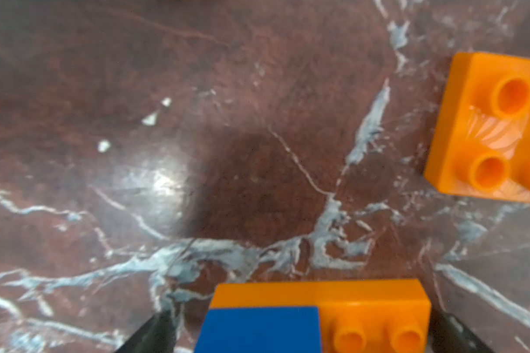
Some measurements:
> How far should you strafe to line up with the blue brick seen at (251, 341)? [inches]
Left by 0.5 in.
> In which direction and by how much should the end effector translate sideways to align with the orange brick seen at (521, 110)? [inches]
Right by 1.8 in.
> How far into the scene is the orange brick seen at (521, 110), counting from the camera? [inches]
~2.5 in.
